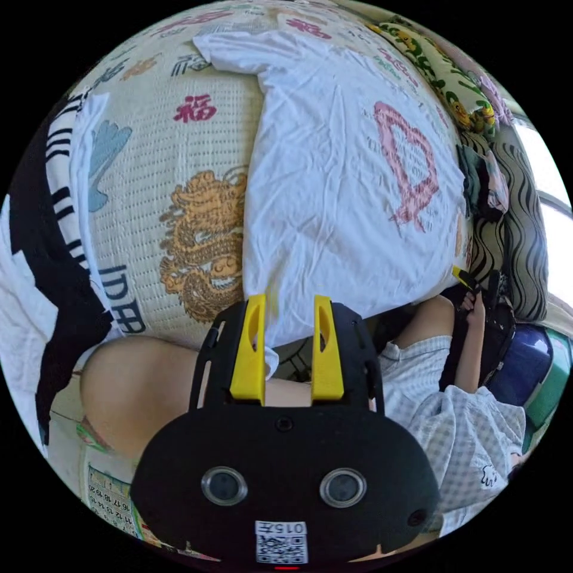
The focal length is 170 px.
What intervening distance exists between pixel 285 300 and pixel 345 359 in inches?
6.17

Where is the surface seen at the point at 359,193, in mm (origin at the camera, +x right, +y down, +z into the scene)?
(106, -151, 219)

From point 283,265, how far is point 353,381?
166mm

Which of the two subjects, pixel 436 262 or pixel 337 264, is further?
pixel 436 262

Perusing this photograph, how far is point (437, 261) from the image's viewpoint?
14.70 inches

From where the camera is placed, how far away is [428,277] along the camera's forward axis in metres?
0.37

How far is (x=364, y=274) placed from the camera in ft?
0.88

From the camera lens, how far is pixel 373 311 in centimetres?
32.1

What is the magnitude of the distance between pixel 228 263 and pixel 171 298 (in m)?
0.08

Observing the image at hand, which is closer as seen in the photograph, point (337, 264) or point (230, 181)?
point (230, 181)

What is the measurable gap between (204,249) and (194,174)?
87mm

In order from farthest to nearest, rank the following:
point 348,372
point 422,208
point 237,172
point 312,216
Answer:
point 422,208
point 312,216
point 237,172
point 348,372

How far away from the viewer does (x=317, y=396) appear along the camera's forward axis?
60mm

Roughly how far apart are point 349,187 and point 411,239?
0.20 metres

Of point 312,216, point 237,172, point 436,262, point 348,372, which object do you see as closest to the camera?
point 348,372

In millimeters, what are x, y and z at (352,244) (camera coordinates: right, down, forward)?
(95, -73, 239)

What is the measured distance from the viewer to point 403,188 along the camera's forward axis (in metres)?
0.25

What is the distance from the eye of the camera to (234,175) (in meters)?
0.16

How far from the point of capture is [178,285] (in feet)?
0.54

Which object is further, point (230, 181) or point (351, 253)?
point (351, 253)

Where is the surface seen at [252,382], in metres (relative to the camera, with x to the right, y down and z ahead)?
(-0.016, 0.038, 0.064)

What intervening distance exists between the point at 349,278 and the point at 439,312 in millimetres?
451

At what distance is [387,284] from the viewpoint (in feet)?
0.98
